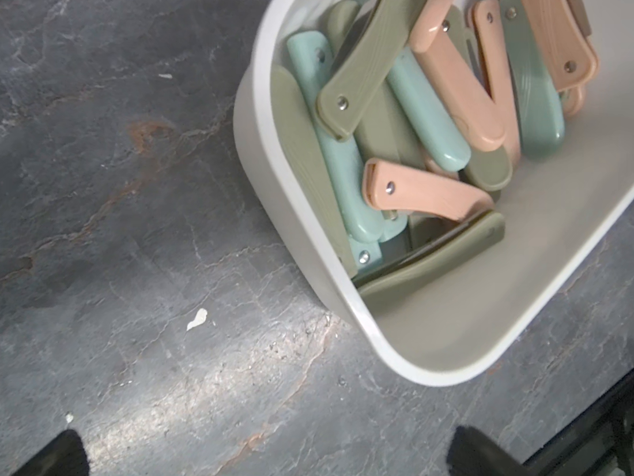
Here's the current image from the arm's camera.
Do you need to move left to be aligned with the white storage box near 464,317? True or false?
False
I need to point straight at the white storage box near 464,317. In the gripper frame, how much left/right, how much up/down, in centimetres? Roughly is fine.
9 centimetres to the right / 3 centimetres down.
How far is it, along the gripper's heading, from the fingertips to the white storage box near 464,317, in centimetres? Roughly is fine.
8 centimetres.
